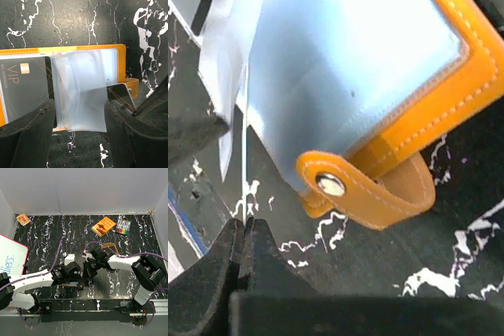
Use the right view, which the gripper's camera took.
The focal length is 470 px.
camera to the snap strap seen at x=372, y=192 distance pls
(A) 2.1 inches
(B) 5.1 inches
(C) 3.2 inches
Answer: B
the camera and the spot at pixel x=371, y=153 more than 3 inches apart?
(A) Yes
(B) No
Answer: A
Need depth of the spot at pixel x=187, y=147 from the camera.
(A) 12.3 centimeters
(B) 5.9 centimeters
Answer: A
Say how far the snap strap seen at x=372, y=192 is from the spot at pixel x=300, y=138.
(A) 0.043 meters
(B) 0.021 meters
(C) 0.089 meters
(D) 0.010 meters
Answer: A
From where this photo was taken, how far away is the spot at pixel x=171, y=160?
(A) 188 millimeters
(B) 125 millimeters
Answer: B
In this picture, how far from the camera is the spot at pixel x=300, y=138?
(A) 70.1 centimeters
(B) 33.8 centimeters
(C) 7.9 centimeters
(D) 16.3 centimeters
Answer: D
